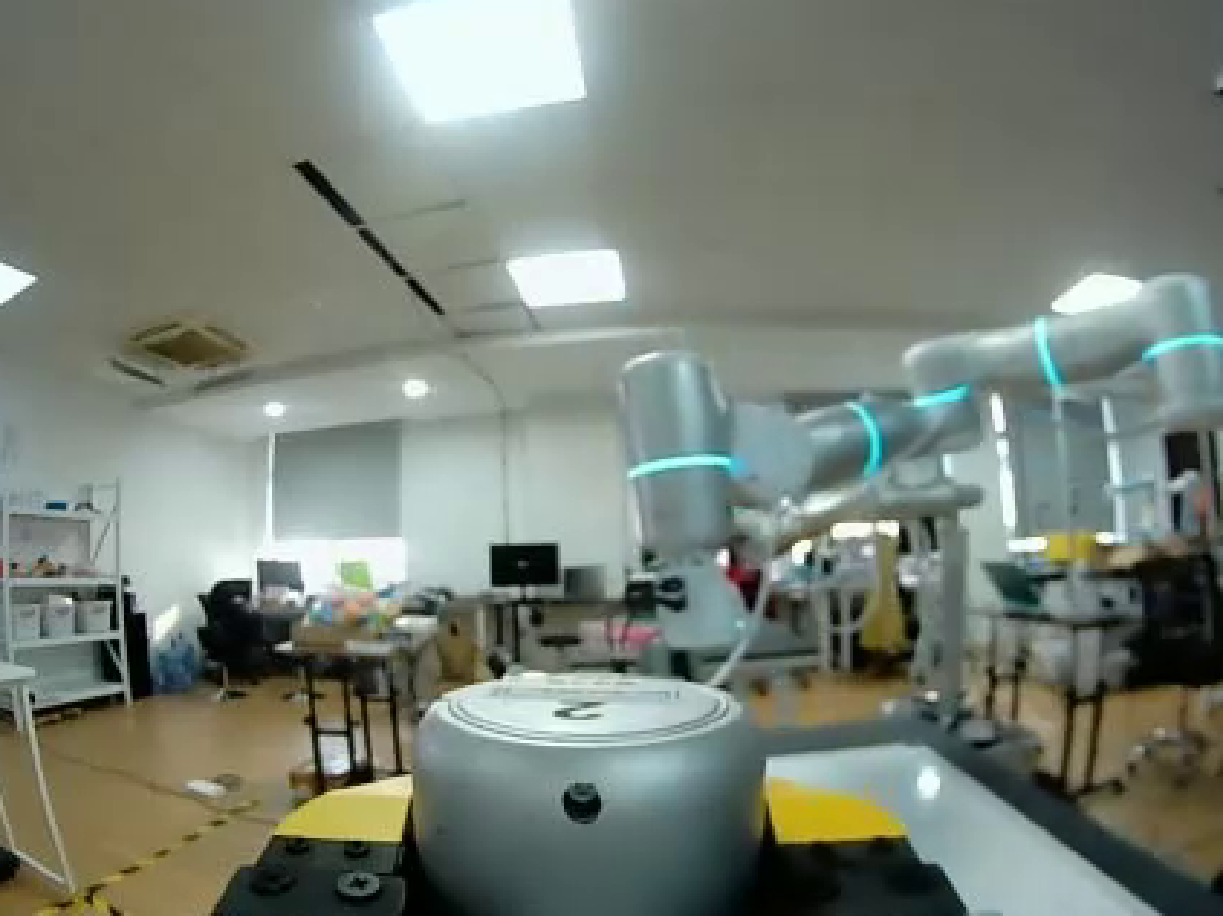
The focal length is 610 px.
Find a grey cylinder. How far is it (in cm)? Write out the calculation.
Pixel: (675, 411)
Opposite edges: (667, 354), (691, 552)
Apparent size = sqrt((691 - 667)^2 + (552 - 354)^2) = 199 px
Real size ≈ 19.0 cm
Depth = focal length * real size / apparent size = 610 * 19.0 / 199 = 58.2 cm
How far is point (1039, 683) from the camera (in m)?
3.041
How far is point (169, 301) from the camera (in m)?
2.784
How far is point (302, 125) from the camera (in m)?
1.723
